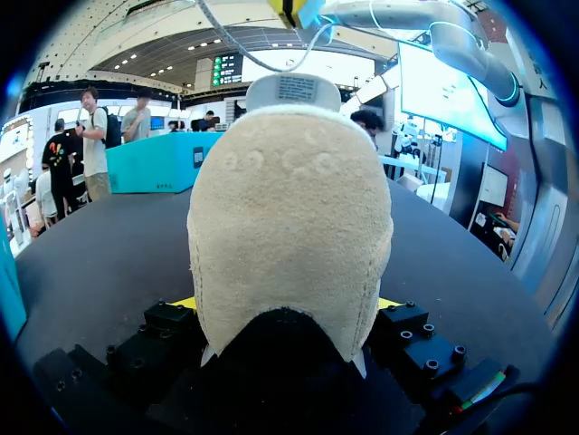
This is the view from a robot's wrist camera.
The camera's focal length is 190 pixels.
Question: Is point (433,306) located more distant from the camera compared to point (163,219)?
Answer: No

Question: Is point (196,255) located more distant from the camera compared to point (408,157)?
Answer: No

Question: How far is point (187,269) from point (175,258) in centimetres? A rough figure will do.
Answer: 3

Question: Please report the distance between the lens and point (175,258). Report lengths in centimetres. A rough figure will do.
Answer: 18

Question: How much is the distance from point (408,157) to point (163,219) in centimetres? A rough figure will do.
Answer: 246

